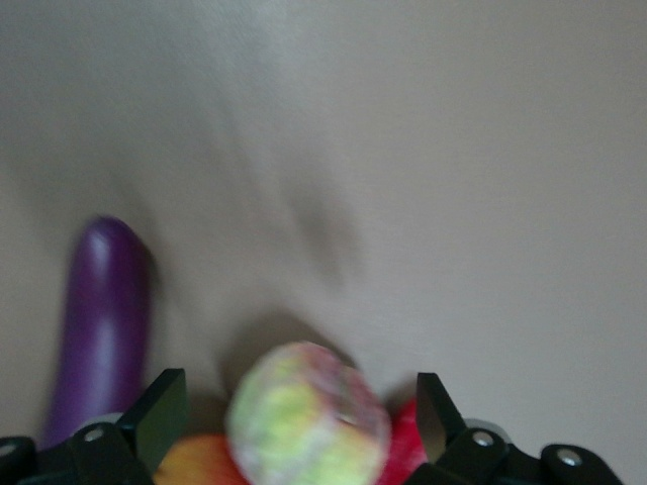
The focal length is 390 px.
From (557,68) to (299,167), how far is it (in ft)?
0.505

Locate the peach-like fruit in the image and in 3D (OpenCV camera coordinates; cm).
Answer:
(308, 415), at (-0.8, 7.4, 17.2)

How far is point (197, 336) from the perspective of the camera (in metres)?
0.211

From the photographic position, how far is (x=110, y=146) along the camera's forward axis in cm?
19.3

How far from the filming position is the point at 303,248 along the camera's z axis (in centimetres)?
21.2

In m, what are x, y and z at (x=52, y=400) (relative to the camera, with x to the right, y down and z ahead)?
(-0.122, 0.068, 0.173)

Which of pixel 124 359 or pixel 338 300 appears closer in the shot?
pixel 124 359

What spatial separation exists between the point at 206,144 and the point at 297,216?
0.059 m

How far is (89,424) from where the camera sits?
106mm

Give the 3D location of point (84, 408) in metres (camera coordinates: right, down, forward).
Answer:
(-0.103, 0.069, 0.165)

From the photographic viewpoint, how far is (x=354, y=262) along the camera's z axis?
0.216m

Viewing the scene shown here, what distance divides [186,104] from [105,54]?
43mm

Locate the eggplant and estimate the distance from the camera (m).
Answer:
(102, 322), 0.165 m

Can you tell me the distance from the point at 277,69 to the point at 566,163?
0.559ft

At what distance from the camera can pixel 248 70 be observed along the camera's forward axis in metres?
0.196

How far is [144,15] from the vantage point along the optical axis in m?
0.187

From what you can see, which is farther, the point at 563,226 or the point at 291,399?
the point at 563,226

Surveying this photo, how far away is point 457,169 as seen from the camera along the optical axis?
21.7 cm

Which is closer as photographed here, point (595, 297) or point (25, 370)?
point (25, 370)
